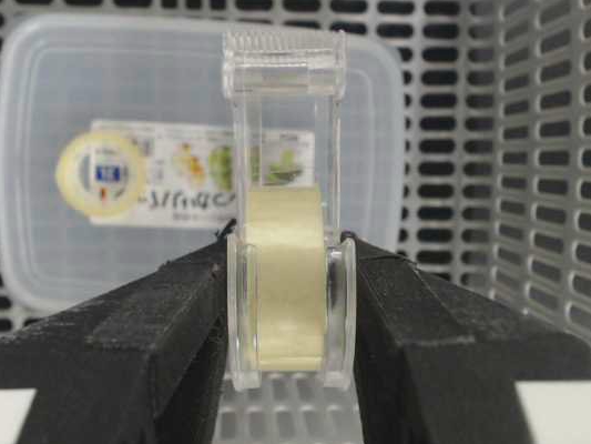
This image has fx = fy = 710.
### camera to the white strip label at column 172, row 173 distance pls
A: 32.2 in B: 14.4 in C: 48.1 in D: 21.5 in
B: 14.4 in

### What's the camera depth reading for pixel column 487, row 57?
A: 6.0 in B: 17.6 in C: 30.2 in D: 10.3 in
B: 17.6 in

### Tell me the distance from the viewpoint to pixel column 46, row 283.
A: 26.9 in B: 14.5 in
B: 14.5 in

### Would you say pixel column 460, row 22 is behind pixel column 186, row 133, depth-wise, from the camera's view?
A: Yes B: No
A: Yes

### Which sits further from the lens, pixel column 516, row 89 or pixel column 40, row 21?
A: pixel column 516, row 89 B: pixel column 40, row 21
A: pixel column 516, row 89

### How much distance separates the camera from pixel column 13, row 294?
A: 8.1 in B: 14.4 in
B: 14.4 in

